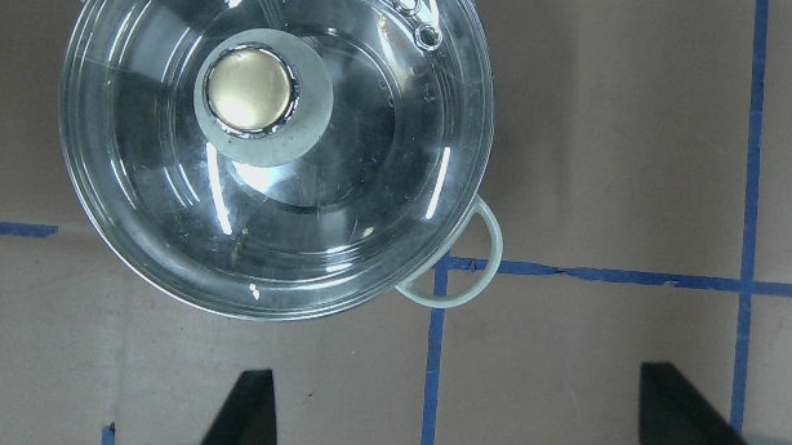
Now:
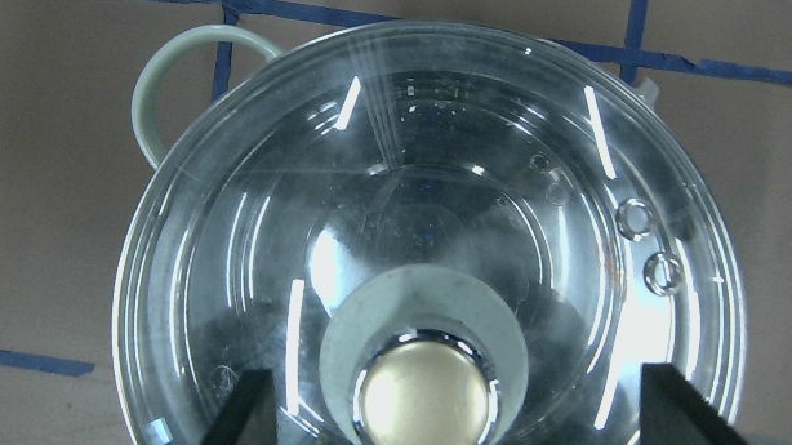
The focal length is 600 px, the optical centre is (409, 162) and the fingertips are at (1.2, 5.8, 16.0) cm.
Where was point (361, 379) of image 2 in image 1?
[211, 74]
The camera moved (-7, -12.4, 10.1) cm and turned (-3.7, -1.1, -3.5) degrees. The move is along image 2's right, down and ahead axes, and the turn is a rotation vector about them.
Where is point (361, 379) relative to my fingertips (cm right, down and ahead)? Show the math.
In image 1: (211, 74)
Lens distortion: small
Corrected for the turn = (211, 74) rotated by (3.7, 1.1, 3.5) degrees = (228, 23)
Shift in y = 23 - 379 = -356 px
Pixels from centre = 23 - 162 = -139 px
Depth = (focal length * move down - pixels from centre * move ahead) / shift = (600 * (-12.4) - (-139) * 10.1) / (-356) = (-7440 - (-1403.9)) / (-356) = -6036.1 / (-356) = 17.0 cm
Right of the camera = (x - centre x) * depth / focal length = (361 - 409) * 17.0 / 600 = -1.4 cm
Down from the camera = (y - centre y) * depth / focal length = (379 - 162) * 17.0 / 600 = 6.1 cm
Offset = (right, down, depth) - fingertips = (-1.4, 6.1, 17.0) - (1.2, 5.8, 16.0) = (-2.6, 0.3, 1.0) cm
Between the fingers? maybe
